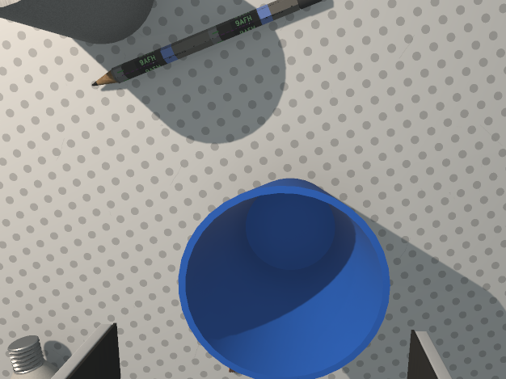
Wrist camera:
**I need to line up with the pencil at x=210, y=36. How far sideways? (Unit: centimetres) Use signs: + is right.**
-4.0

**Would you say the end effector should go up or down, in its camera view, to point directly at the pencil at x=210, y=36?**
up

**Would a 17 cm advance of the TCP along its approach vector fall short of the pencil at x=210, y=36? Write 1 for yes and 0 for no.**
0

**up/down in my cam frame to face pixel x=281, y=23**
up

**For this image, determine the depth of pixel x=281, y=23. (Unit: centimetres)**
23.3

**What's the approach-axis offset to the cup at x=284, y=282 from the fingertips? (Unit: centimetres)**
12.0

